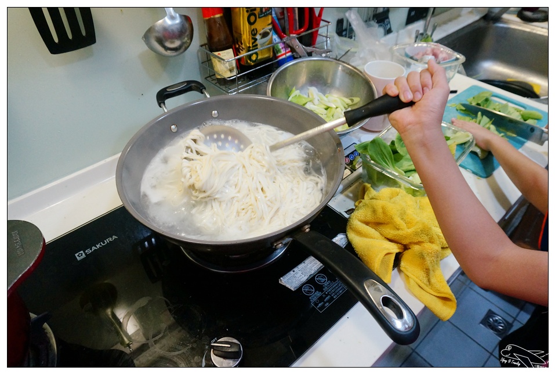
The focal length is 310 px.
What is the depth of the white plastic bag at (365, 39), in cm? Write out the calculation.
Edges: (353, 8), (372, 61)
True size ≈ 25.5 cm
Apparent size = sqrt((372 - 353)^2 + (61 - 8)^2) = 56 px
Depth = focal length * true size / apparent size = 310 * 25.5 / 56 = 141.2 cm
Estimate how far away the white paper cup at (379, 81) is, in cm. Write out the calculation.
Edges: (383, 60), (382, 131)
True size ≈ 26.8 cm
Apparent size = sqrt((383 - 382)^2 + (131 - 60)^2) = 71 px
Depth = focal length * true size / apparent size = 310 * 26.8 / 71 = 117.0 cm
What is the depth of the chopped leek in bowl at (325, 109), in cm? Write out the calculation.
Edges: (290, 91), (355, 106)
True size ≈ 23.7 cm
Apparent size = sqrt((355 - 290)^2 + (106 - 91)^2) = 67 px
Depth = focal length * true size / apparent size = 310 * 23.7 / 67 = 109.7 cm
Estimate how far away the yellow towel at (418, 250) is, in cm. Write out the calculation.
Edges: (346, 227), (456, 302)
True size ≈ 32.6 cm
Apparent size = sqrt((456 - 346)^2 + (302 - 227)^2) = 133 px
Depth = focal length * true size / apparent size = 310 * 32.6 / 133 = 76.0 cm
